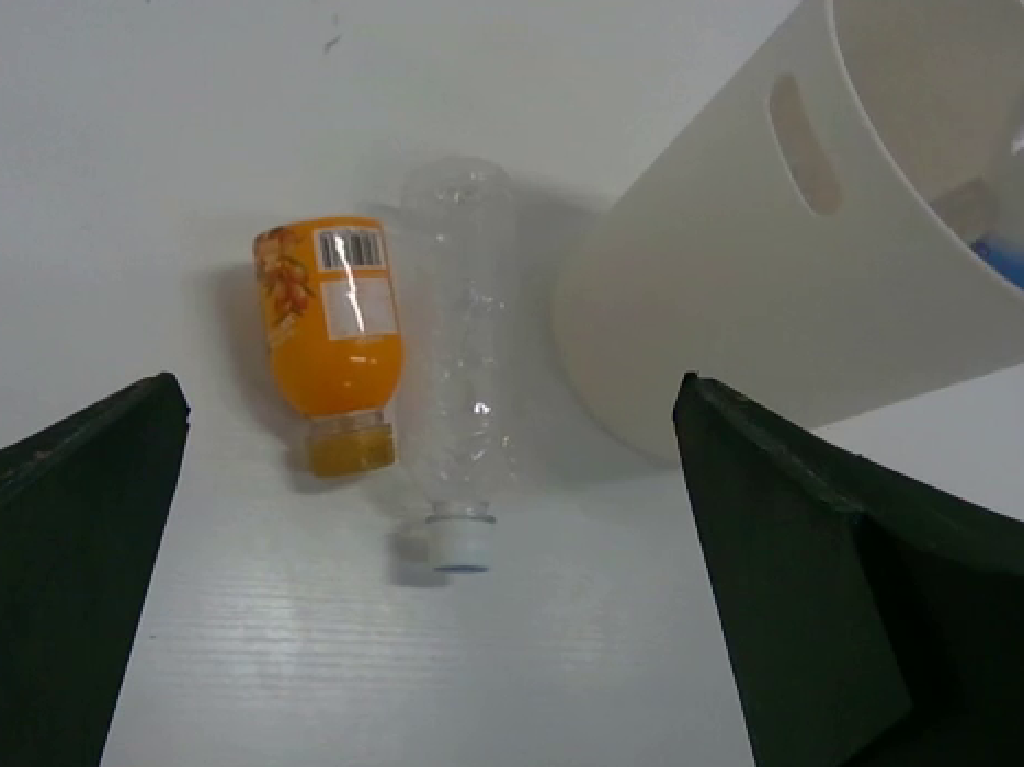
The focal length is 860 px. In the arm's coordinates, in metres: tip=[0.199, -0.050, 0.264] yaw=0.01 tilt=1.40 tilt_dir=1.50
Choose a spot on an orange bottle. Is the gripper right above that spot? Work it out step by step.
Orange bottle: at (323, 266)
Going straight down, the gripper lands at: (187, 615)
Offset right in the image: about 0.027 m
Offset up in the image: about 0.139 m
Image right, in the arm's axes = (cos(yaw), sin(yaw)) = (cos(0.01), sin(0.01)) = (1.000, 0.010)
Image up, in the arm's axes = (-sin(yaw), cos(yaw)) = (-0.010, 1.000)
Move = offset right * image right + offset up * image up = 0.027 * (1.000, 0.010) + 0.139 * (-0.010, 1.000) = (0.026, 0.139) m
Goal = tip + move = (0.199, -0.050) + (0.026, 0.139) = (0.225, 0.089) m
Length of the move = sqrt(0.026^2 + 0.139^2) = 0.141 m
Lined up (within 0.02 m)? 0.141 >= 0.02, so no
